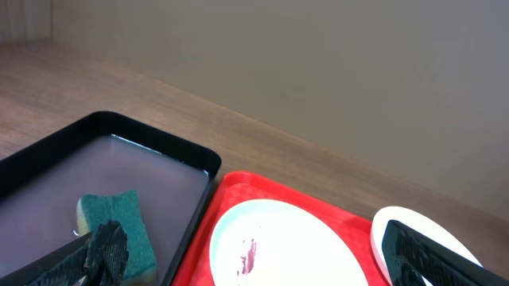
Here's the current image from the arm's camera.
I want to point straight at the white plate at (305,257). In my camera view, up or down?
down

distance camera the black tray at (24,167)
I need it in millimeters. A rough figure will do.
~257 mm

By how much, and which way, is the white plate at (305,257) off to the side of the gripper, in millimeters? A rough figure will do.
right: 61 mm

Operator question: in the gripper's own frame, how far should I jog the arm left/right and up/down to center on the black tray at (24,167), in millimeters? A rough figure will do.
left: 232 mm and down: 62 mm

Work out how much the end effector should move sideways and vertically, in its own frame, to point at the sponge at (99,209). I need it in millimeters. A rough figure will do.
left: 142 mm and down: 86 mm

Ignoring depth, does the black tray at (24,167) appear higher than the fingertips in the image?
yes

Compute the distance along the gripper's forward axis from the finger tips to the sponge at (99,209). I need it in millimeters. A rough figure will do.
~114 mm

